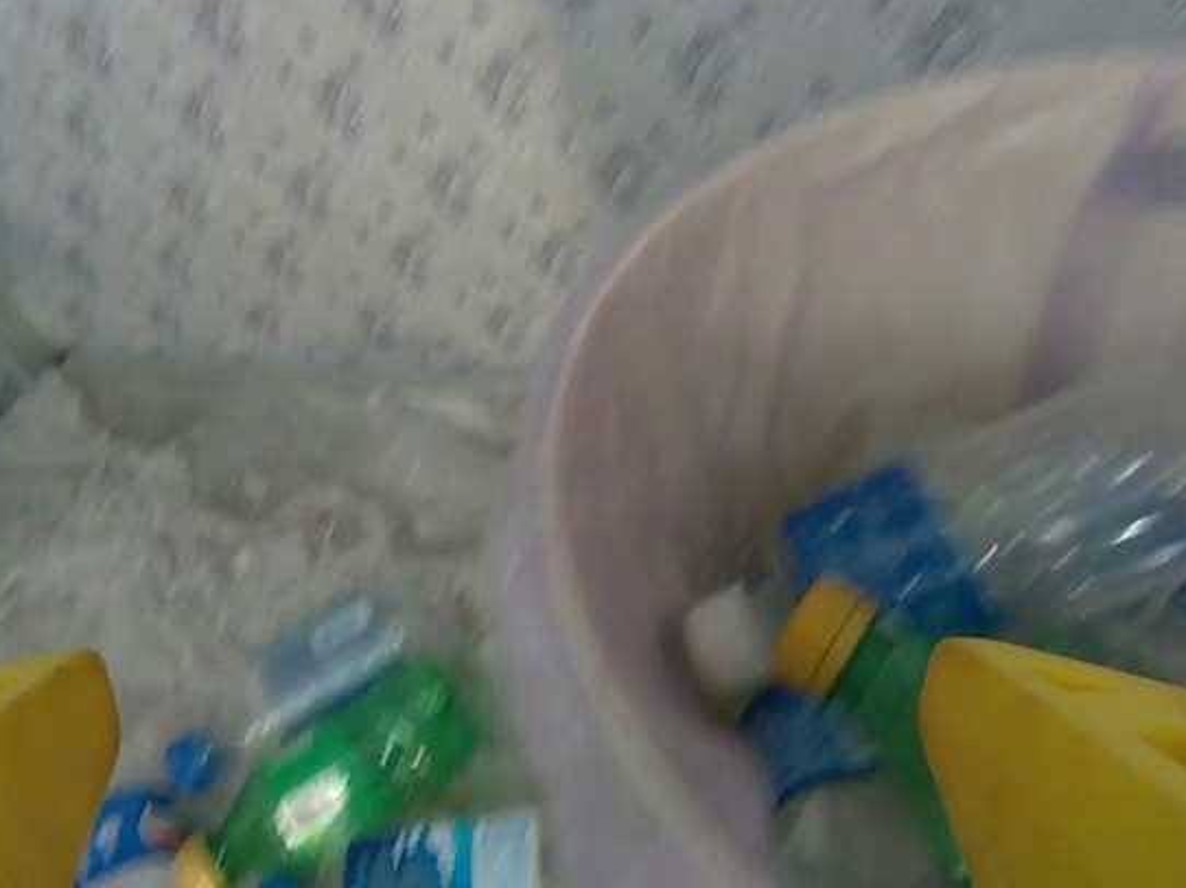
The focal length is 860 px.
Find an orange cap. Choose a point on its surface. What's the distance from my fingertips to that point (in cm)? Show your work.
Where the fingertips would meet: at (520, 687), depth ≈ 9.3 cm
Orange cap: at (830, 620), depth ≈ 22.9 cm
Forward = object depth - fingertip depth = 22.9 - 9.3 = 13.6 cm
Right of the fingertips ≈ 8.5 cm
Down from the fingertips ≈ 3.4 cm
Total distance = √(forward² + right² + down²) = √(13.6² + 8.5² + 3.4²) = 16.4 cm
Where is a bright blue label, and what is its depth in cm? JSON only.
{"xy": [491, 849], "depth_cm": 37.6}
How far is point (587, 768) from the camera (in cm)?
16.1
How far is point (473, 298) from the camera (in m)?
0.64
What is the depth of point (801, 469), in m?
0.35
